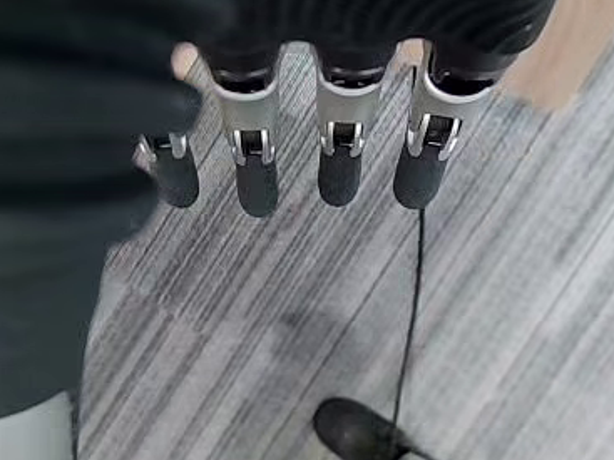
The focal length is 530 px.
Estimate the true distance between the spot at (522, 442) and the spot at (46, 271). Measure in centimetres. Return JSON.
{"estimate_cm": 61.7}

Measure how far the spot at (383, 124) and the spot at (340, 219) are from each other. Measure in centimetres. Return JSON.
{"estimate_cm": 11.7}

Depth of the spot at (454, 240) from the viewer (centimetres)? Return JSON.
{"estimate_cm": 61.7}

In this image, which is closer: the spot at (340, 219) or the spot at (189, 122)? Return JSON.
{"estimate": "spot at (189, 122)"}

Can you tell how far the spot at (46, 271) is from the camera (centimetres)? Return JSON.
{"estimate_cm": 5.6}

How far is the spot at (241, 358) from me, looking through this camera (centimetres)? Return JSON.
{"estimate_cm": 59.5}

